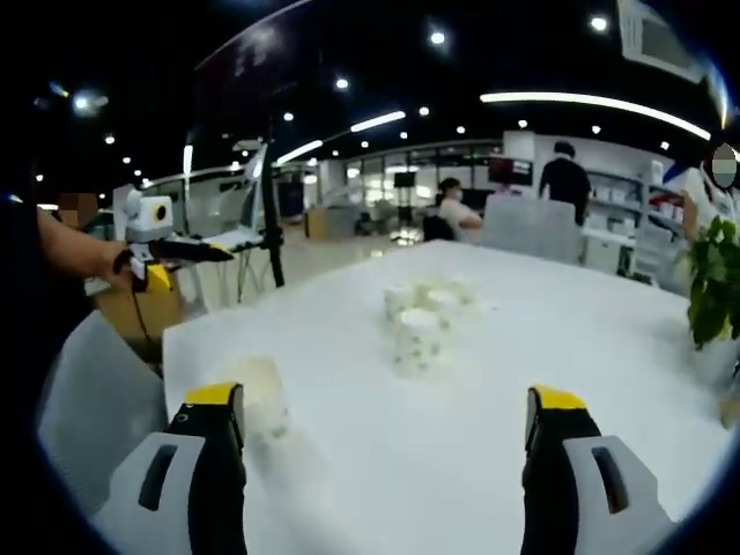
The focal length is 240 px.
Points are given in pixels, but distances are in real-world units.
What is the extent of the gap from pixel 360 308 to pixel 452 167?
5590 millimetres

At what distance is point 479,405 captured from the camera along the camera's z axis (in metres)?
0.253

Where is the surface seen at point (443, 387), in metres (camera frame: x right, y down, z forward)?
(0.080, 0.138, 0.289)

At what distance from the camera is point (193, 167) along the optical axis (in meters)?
4.164

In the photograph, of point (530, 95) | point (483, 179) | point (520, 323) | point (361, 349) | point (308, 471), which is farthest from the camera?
point (483, 179)

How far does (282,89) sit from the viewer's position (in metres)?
0.440

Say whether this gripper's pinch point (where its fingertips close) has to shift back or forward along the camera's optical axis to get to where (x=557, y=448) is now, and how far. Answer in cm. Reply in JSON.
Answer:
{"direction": "back", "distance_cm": 8.1}

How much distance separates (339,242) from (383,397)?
513.2cm

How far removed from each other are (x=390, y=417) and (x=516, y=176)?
3.065m

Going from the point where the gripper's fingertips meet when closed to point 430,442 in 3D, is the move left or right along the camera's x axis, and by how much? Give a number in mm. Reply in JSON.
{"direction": "right", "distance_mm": 40}

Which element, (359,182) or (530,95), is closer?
(530,95)

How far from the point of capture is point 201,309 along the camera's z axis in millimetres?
1696

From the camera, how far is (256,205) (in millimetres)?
526

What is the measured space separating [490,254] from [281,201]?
5.667 metres

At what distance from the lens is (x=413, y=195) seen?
5.639 m

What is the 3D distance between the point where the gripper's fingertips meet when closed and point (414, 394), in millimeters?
180

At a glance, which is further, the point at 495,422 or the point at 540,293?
the point at 540,293

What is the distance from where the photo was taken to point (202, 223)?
4756mm

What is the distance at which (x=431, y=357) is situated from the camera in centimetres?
30.0

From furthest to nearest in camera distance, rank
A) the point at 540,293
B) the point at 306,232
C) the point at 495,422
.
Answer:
the point at 306,232 > the point at 540,293 > the point at 495,422

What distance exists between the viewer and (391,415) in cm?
25.1

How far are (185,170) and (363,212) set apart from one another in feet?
15.491

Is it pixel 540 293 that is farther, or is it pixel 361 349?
pixel 540 293

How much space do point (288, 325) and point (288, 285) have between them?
0.243 m

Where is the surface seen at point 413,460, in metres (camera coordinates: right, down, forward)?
(0.031, 0.175, 0.190)

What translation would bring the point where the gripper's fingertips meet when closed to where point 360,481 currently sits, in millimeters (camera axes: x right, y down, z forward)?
(-31, 130, 42)

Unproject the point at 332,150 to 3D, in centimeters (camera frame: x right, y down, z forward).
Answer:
(-123.6, -328.0, 547.0)
